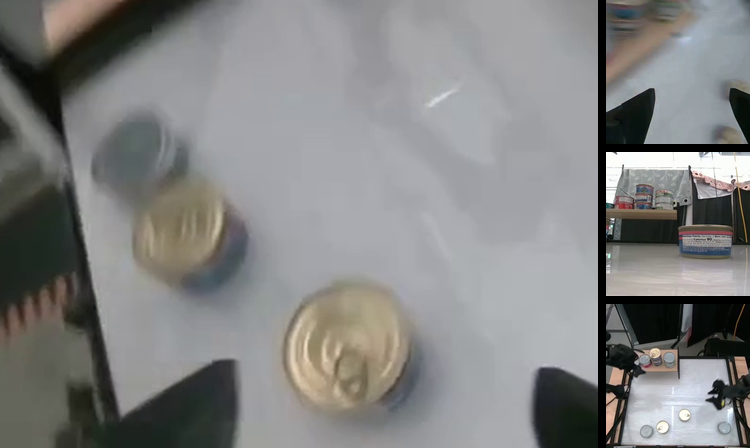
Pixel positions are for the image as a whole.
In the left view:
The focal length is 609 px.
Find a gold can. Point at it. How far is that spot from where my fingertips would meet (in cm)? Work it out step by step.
Where the fingertips would meet: pixel (393, 385), depth ≈ 10.9 cm
Gold can: pixel (348, 348), depth ≈ 39.2 cm
Forward = object depth - fingertip depth = 39.2 - 10.9 = 28.3 cm
Right of the fingertips ≈ -0.1 cm
Down from the fingertips ≈ 2.4 cm
Distance = √(forward² + right² + down²) = √(28.3² + (-0.1)² + 2.4²) = 28.4 cm
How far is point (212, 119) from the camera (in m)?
0.58
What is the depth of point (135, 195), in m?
0.55
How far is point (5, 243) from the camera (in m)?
2.01
